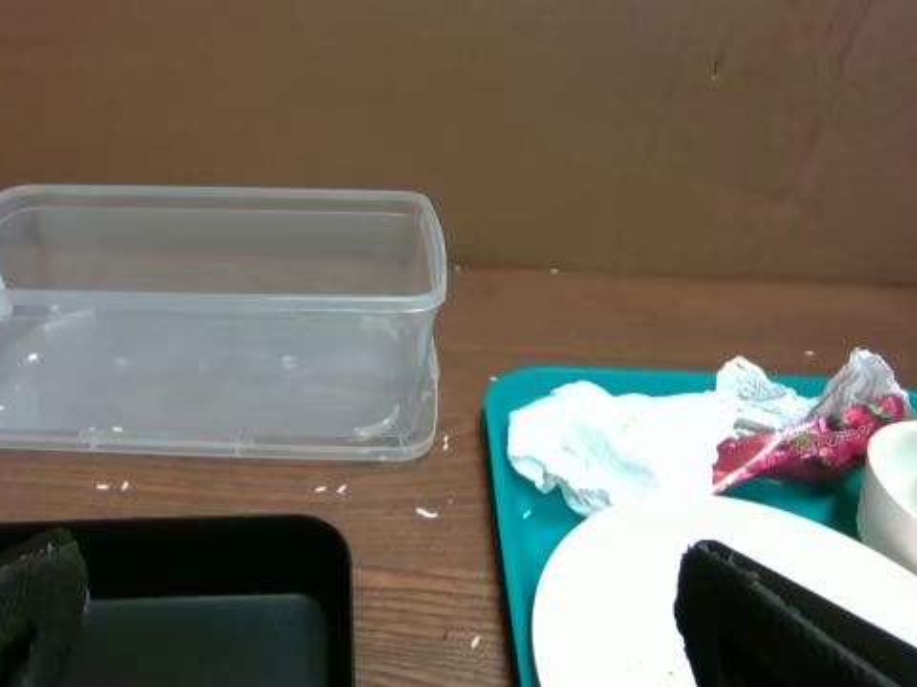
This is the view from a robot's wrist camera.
The horizontal and vertical correction to target the black tray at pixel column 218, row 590 is 7.5 cm left and 15.3 cm down.
In the photo, the round white ceramic bowl at pixel column 906, row 445 is found to the right of the gripper.
From the end effector fingertips to the red wrapper it is 32.2 cm.
The distance from the camera to the round white ceramic bowl at pixel column 906, row 445 is 30.4 cm.
Ignoring sideways offset, the black tray is ahead of the fingertips along the gripper's pointing direction by 13.4 cm.
